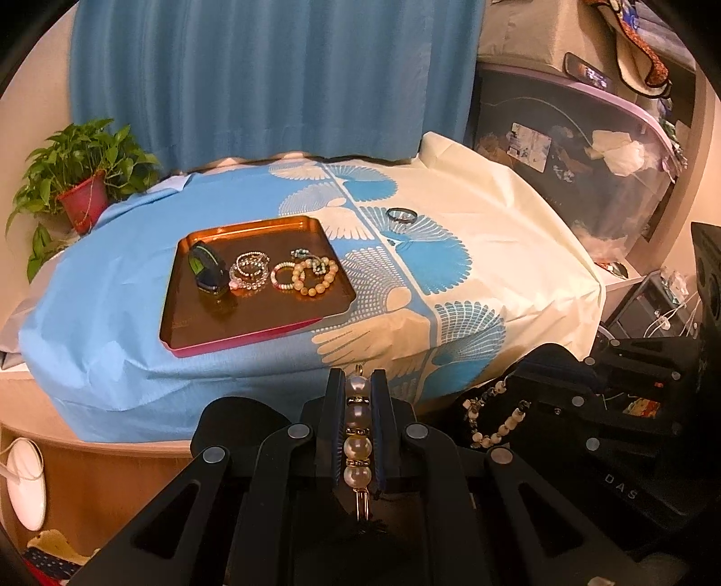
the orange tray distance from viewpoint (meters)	0.276
